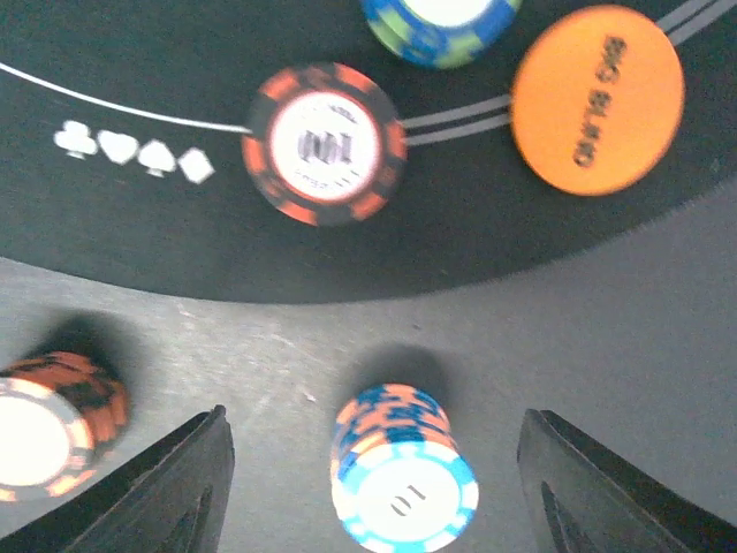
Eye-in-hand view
the orange button at (600, 86) fingertip range - 111 mm
